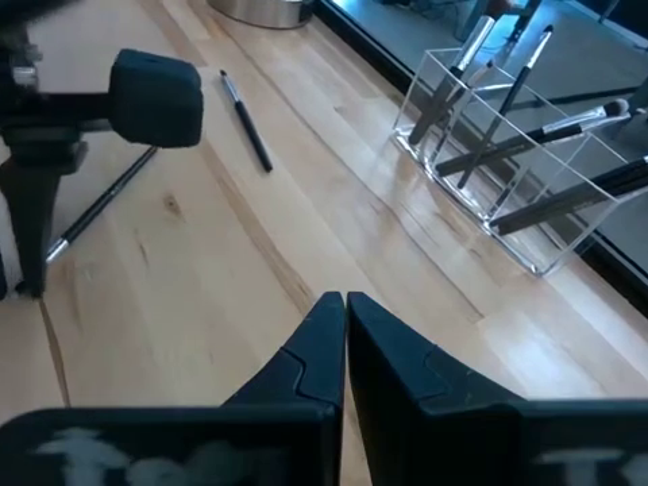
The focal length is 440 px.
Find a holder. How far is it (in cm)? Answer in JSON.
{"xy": [521, 177], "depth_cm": 30.6}
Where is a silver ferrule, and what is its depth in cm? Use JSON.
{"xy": [485, 24], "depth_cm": 35.5}
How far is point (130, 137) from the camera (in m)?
0.185
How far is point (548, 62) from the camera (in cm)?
313.1
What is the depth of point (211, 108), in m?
0.361
